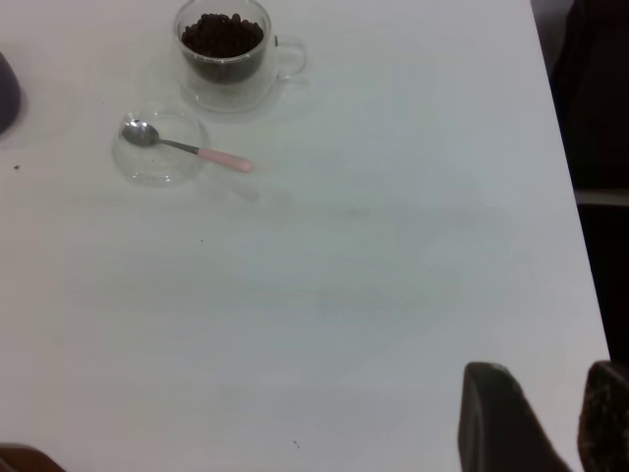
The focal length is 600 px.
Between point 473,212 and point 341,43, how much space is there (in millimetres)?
233

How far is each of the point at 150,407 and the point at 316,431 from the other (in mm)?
124

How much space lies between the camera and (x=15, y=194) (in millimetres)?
525

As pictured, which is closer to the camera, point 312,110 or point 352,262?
point 352,262

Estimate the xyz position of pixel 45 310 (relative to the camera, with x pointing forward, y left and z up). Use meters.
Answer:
(0.477, 0.208, -0.055)

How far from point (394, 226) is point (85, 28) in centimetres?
38.1

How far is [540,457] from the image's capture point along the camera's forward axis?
0.088 metres

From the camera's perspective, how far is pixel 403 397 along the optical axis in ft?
1.504

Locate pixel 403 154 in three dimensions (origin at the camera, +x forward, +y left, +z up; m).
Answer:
(0.567, -0.089, 0.082)

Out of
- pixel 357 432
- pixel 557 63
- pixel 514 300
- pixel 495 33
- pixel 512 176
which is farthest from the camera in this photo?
pixel 557 63

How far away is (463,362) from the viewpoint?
475 millimetres

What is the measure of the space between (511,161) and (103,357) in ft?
1.315

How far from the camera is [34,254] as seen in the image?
0.499 meters

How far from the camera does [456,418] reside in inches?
17.85

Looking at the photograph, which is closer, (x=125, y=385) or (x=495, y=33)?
(x=125, y=385)

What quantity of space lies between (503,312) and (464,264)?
51 mm

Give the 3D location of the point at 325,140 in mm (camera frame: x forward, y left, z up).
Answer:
(571, -16, 97)

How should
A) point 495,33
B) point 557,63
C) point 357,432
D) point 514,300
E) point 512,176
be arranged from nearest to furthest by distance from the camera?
point 357,432
point 514,300
point 512,176
point 495,33
point 557,63

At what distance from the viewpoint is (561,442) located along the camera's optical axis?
44.9cm

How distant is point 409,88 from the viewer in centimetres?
60.6

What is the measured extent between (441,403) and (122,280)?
0.893 ft

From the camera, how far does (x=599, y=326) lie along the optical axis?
49.5 centimetres
